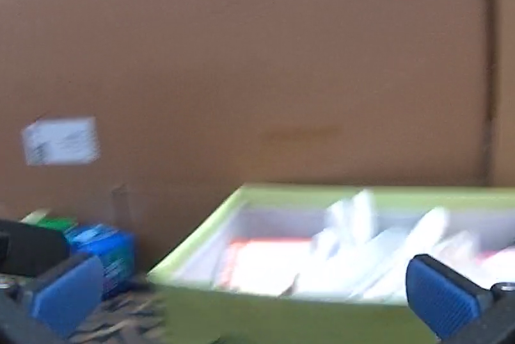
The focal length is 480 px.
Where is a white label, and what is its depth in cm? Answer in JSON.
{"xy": [71, 139], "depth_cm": 43.7}
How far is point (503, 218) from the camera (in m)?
0.336
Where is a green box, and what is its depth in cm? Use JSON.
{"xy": [224, 335], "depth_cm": 26.3}
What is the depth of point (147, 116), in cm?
41.7
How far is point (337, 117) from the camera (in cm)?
38.9
